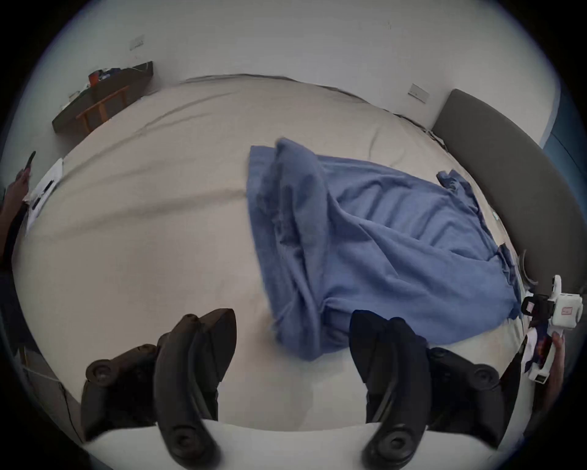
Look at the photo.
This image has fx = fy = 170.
> which of pixel 193,328 and pixel 232,146 does the camera see from farther away
Reply in plain English.
Pixel 232,146 is further.
> Under 100 mm from the camera, pixel 198,275? Write 1 for yes and 0 for no.
0
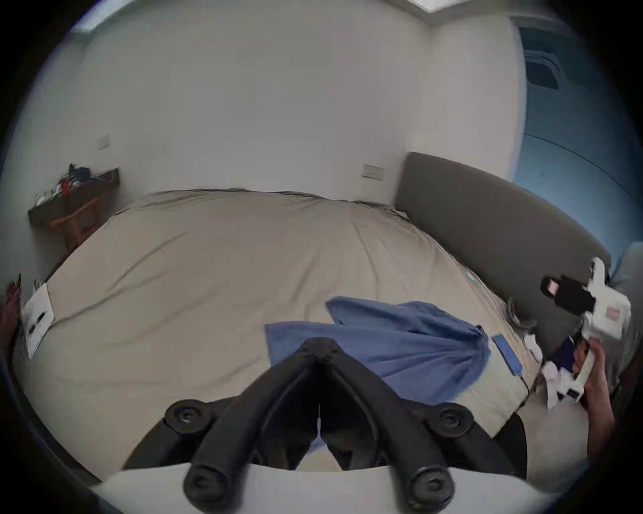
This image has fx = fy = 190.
> which of pixel 320,194 and pixel 172,199 does the camera see from farther away
Reply in plain English.
Pixel 320,194 is further.
> Under 900 mm from the camera, pixel 368,172? Write 1 for yes and 0 for no.
0
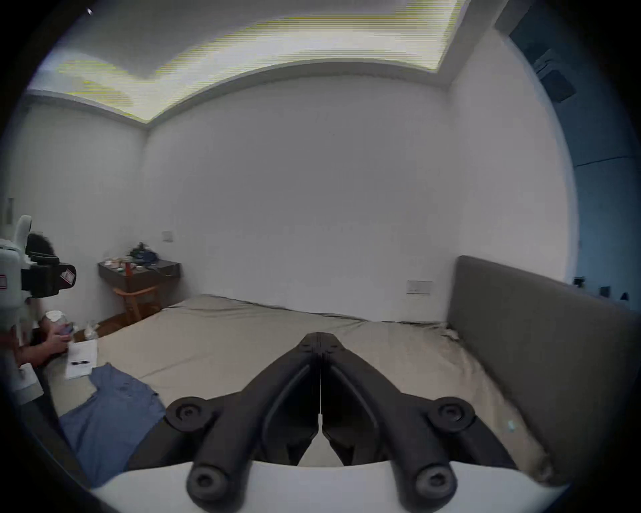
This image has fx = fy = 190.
> which of pixel 441,246 and pixel 180,185 does the camera see from farther away
Reply in plain English.
Pixel 180,185 is further.
> Under 700 mm from the camera, pixel 327,293? Write 1 for yes and 0 for no.
0
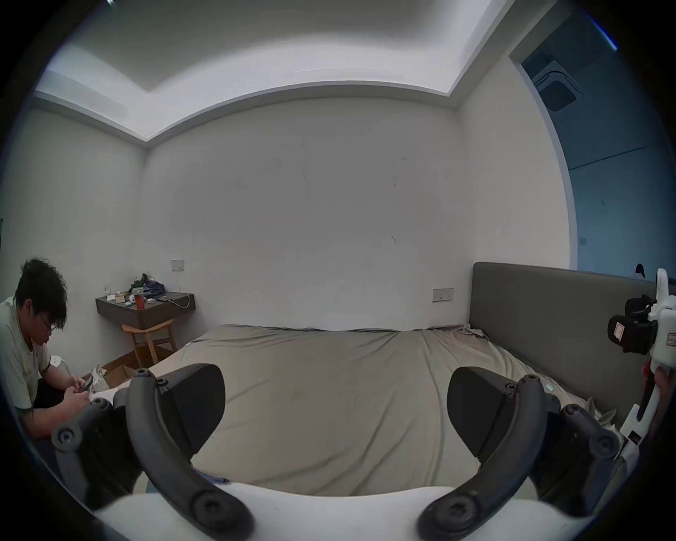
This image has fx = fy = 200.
> which of pixel 293,406 and pixel 438,299 does the camera see from farther away
Reply in plain English.
Pixel 438,299 is further.
> Under 1600 mm from the camera, pixel 263,344? Write 1 for yes and 0 for no.
1
